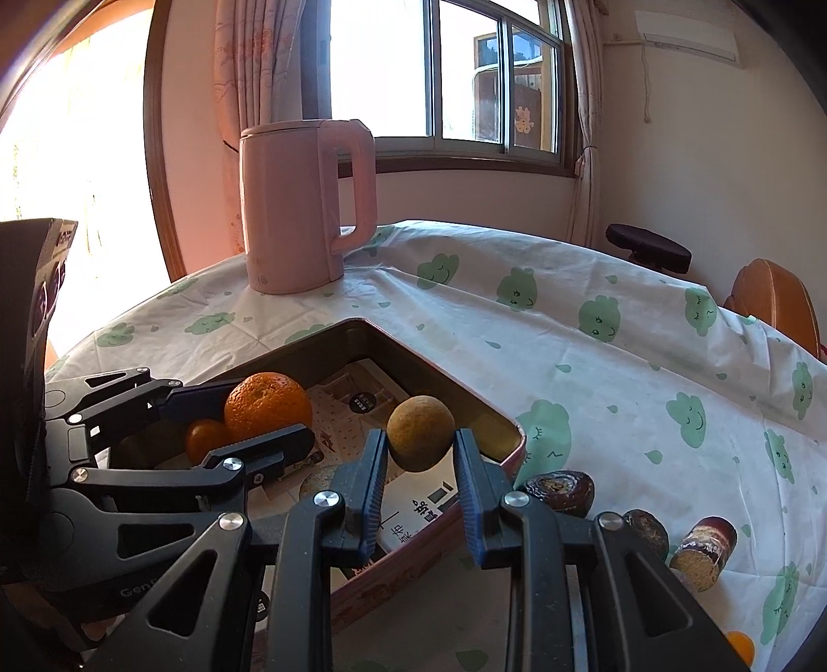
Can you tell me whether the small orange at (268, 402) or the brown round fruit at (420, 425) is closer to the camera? brown round fruit
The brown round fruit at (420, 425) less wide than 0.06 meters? Yes.
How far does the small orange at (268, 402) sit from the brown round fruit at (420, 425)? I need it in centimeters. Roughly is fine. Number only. 7
